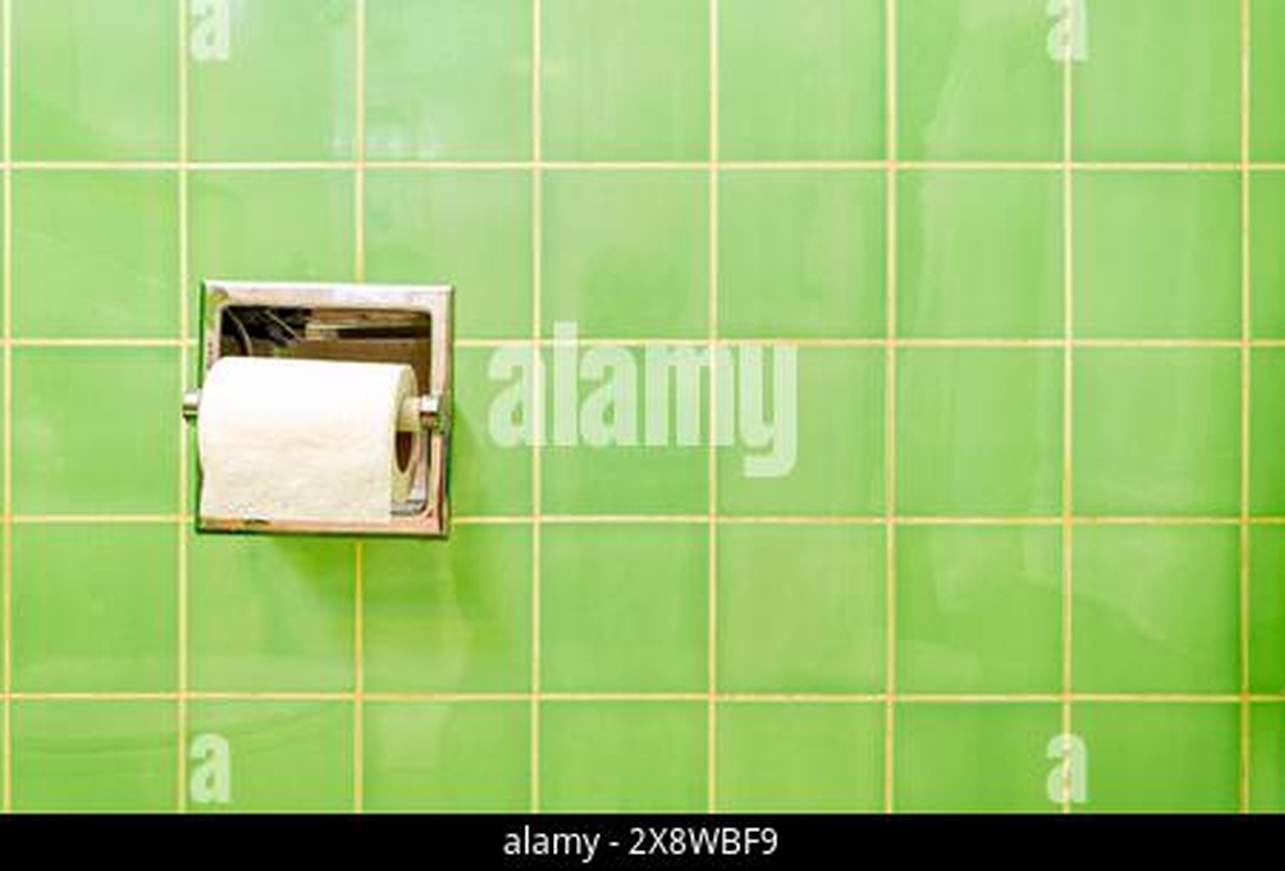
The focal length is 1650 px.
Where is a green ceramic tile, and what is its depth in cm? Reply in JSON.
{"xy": [800, 609], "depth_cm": 103.9}
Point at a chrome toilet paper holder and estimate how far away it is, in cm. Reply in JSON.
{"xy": [349, 344], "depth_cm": 101.3}
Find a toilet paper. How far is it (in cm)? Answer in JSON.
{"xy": [304, 441], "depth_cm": 94.7}
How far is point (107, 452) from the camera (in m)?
1.03
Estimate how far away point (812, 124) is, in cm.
102.6
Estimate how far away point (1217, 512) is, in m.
1.03
